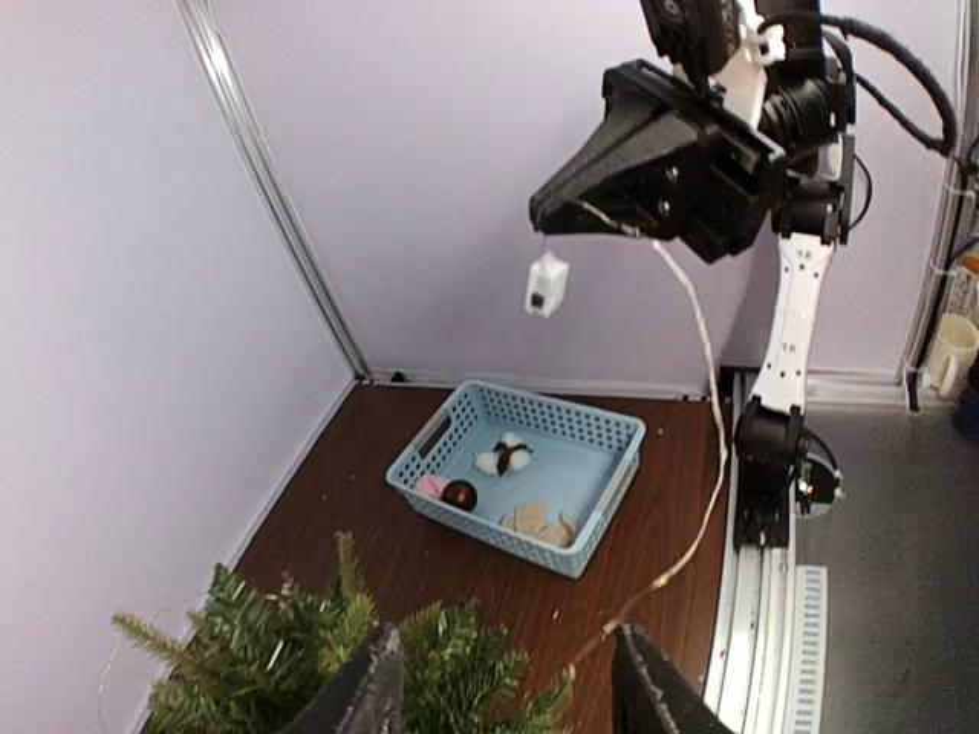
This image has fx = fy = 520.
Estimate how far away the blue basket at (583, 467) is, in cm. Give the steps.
Real size ≈ 21.9 cm
Edge pixels: (481, 541), (544, 398)
Size in the image = sqrt((544 - 481)^2 + (541 - 398)^2) = 156 px
Distance = focal length * real size / size in the image = 520 * 21.9 / 156 = 73.0 cm
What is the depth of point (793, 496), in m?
0.578
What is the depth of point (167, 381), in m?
0.654
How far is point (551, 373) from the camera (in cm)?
89.9
